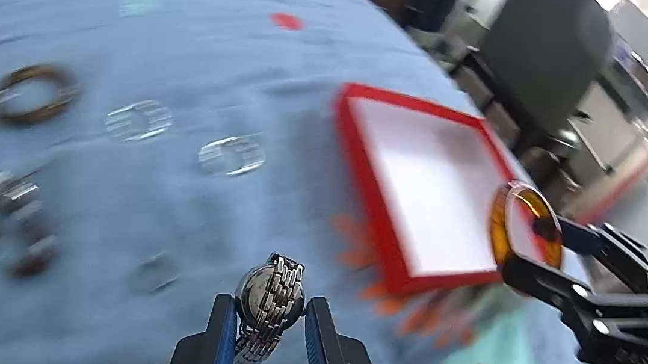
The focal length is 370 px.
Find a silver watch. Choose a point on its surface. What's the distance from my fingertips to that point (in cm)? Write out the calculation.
Where the fingertips would meet: at (268, 307), depth: about 13.1 cm
Silver watch: at (270, 296), depth: about 11.5 cm
Ahead = object depth - fingertip depth = 11.5 - 13.1 = -1.6 cm
Right of the fingertips: about 0.1 cm
Down from the fingertips: about -0.8 cm
Total distance = sqrt(ahead^2 + right^2 + down^2) = sqrt((-1.6)^2 + 0.1^2 + (-0.8)^2) = 1.8 cm
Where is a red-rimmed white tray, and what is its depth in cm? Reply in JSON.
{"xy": [428, 166], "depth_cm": 36.3}
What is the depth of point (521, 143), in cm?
90.7
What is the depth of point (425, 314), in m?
0.26
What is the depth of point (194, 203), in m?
0.24
